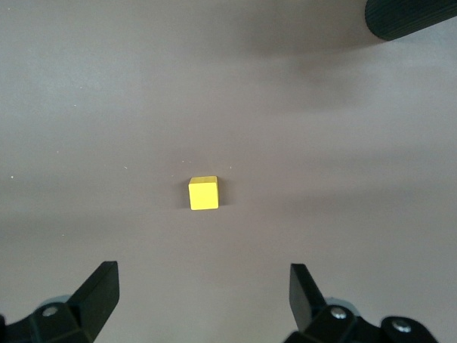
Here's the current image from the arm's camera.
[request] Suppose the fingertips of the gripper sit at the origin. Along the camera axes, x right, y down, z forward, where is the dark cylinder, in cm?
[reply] (25.4, -27.6, 23.8)
